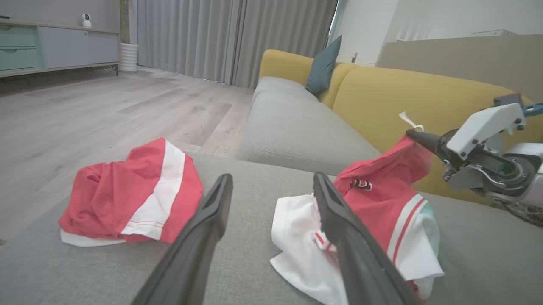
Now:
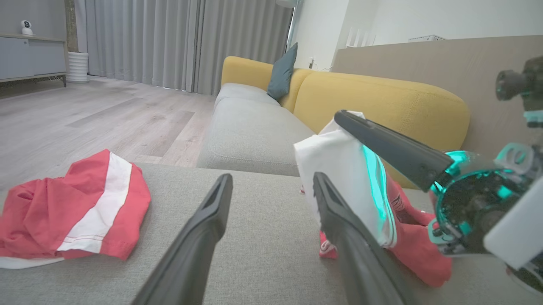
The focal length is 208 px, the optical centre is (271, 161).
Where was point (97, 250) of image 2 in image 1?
[158, 237]
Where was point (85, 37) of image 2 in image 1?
[136, 30]
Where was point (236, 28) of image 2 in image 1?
[277, 21]
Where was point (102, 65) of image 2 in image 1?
[149, 57]
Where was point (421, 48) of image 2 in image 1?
[486, 43]
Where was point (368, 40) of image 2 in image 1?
[420, 33]
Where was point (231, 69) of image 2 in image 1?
[270, 62]
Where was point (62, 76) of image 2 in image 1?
[115, 65]
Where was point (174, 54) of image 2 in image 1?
[216, 46]
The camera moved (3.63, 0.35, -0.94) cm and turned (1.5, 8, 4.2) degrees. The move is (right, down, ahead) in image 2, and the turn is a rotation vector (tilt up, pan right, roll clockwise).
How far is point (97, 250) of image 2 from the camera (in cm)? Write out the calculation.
Match in image 1: (158, 237)
Lens distortion: too large to triangulate
Estimated depth ≈ 20.7 cm
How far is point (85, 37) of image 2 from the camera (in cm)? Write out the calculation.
Match in image 1: (136, 30)
Lens distortion: too large to triangulate
Estimated depth ≈ 288.6 cm
